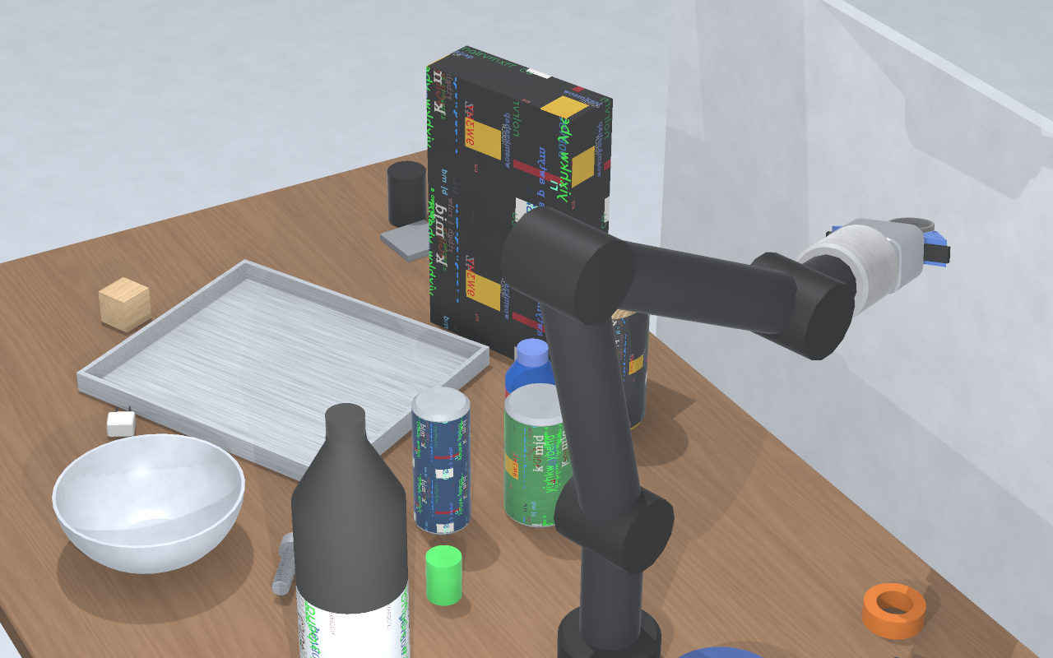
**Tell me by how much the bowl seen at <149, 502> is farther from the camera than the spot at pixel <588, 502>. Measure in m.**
about 0.29 m

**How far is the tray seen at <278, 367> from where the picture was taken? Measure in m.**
about 2.26 m

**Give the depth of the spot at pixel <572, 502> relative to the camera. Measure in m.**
about 1.79 m

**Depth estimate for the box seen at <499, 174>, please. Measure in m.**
about 2.17 m

